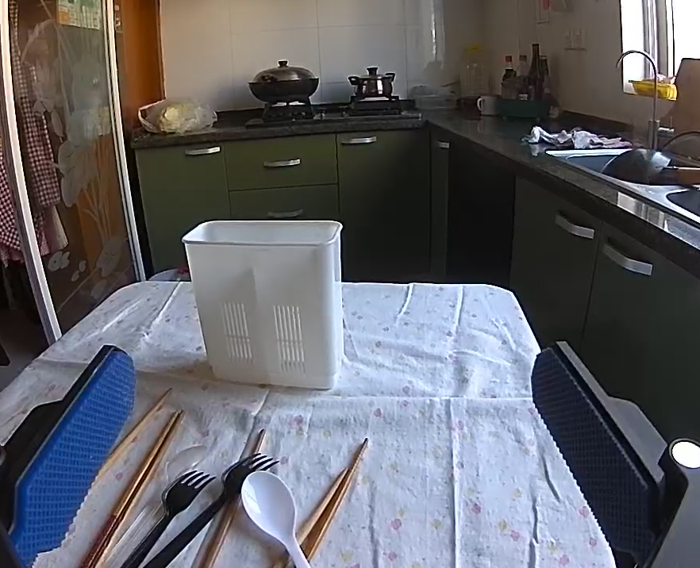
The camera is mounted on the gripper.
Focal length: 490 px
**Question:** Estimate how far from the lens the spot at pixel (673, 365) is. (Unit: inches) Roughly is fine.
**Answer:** 24 in

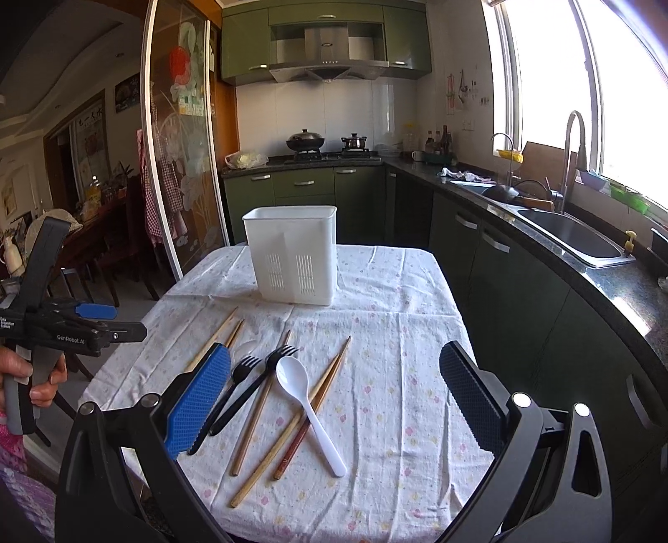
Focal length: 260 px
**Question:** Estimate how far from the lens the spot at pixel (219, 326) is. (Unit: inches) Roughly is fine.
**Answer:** 16 in

